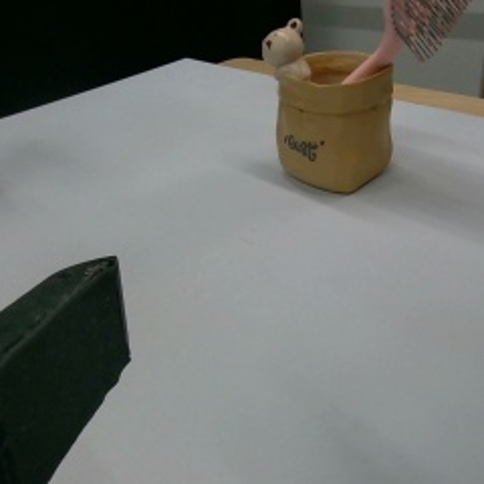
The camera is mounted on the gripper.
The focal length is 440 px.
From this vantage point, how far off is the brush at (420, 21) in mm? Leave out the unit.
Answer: 250
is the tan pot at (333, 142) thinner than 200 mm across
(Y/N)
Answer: Y
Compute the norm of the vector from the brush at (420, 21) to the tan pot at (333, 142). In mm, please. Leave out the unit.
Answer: 85
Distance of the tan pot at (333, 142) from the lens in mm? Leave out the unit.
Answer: 283
